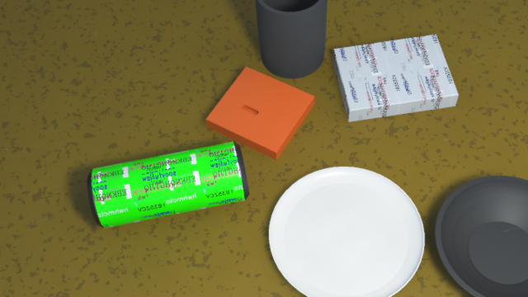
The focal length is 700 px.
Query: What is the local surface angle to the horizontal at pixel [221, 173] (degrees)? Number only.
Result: 30
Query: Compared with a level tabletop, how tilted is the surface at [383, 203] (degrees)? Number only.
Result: 0
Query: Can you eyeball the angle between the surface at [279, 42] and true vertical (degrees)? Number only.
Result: 0
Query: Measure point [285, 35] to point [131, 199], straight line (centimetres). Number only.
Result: 20.8
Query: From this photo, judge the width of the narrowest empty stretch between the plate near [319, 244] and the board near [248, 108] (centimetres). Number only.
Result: 3.4
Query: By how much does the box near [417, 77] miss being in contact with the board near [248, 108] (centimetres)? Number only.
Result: 2.8
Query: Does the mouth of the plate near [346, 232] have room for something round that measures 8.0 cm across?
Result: yes
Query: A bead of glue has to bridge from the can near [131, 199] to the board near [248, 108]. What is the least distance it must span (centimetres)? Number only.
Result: 2.1
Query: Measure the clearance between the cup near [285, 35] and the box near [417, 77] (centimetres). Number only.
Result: 0.9
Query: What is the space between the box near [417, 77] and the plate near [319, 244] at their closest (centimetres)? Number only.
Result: 5.6
